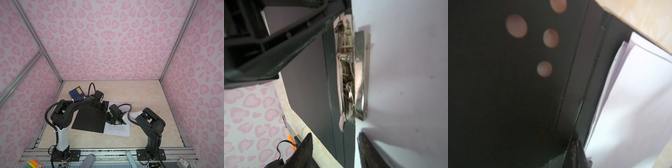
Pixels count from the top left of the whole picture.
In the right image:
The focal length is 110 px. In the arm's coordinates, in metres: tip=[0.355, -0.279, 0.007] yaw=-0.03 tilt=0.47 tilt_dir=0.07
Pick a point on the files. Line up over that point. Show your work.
Files: at (640, 106)
Where the gripper would land: (574, 147)
Gap right in the image ≈ 0.076 m
Gap up in the image ≈ 0.020 m
Image right, in the arm's axes = (cos(yaw), sin(yaw)) = (cos(-0.03), sin(-0.03)) = (1.000, -0.030)
Image up, in the arm's axes = (-sin(yaw), cos(yaw)) = (0.030, 1.000)
Move = gap right · image right + gap up · image up = 0.076 · (1.000, -0.030) + 0.020 · (0.030, 1.000) = (0.077, 0.018) m
Goal = tip + move = (0.355, -0.279) + (0.077, 0.018) = (0.432, -0.261) m
Length of the move = √(0.077² + 0.018²) = 0.079 m
Lined up before the move (within 0.02 m)? 0.079 ≥ 0.02, so no
